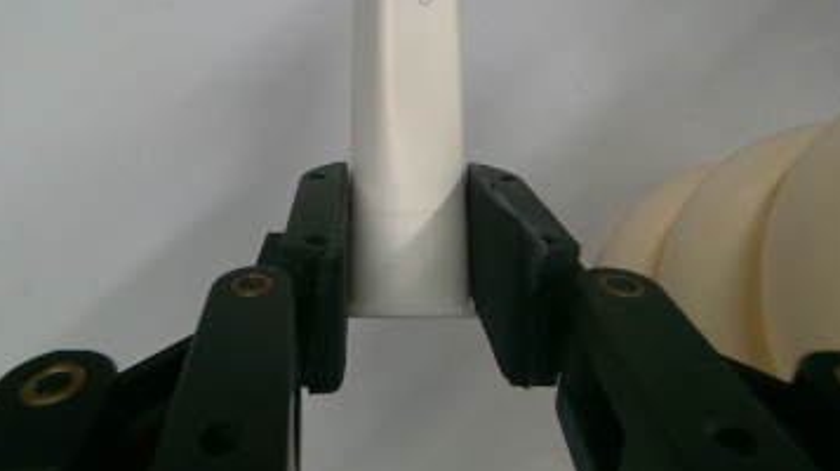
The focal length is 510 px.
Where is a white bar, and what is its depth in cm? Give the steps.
Pixel: (408, 161)
Opposite edges: (351, 117), (462, 117)
Size in the image = 462 - 351 = 111 px
Physical size ≈ 2.0 cm
Depth = focal length * physical size / size in the image = 510 * 2.0 / 111 = 9.2 cm
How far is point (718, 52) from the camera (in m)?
0.20
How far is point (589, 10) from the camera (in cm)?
19.7
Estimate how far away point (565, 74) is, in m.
0.19
